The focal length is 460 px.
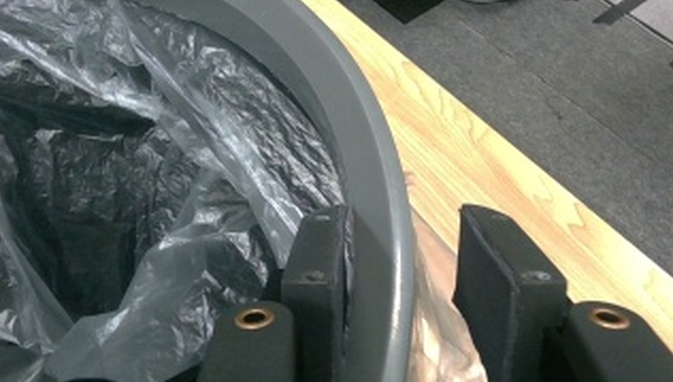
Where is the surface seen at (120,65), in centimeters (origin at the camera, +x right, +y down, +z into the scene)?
(-7.9, -4.6, 17.8)

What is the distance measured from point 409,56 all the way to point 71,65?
1.31 meters

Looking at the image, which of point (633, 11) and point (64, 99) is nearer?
point (64, 99)

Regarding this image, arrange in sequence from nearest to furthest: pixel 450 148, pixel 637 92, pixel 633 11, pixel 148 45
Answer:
pixel 148 45 → pixel 450 148 → pixel 637 92 → pixel 633 11

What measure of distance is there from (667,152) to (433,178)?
41.60 inches

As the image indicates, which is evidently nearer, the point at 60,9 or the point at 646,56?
the point at 60,9

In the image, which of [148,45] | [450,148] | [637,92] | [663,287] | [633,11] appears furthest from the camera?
[633,11]

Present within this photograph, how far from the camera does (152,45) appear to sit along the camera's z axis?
0.17 meters

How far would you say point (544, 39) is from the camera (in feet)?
4.55

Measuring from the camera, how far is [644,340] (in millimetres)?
60

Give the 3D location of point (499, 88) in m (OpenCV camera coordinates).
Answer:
(0.466, -0.291, 1.310)

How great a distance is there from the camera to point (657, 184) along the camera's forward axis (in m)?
1.11

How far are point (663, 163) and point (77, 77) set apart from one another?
1337mm

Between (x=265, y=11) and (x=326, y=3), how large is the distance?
46.3 centimetres

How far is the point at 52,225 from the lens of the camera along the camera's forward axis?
203 millimetres

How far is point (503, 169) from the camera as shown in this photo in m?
0.43

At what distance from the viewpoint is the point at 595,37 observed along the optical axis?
4.511 ft

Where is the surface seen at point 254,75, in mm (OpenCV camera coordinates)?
(-27, -38, 156)

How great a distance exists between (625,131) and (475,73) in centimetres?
43.3

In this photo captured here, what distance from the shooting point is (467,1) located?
1.51 meters

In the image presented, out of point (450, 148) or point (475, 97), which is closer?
point (450, 148)

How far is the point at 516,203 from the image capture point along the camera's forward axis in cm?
40.8

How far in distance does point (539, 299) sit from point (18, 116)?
0.20m
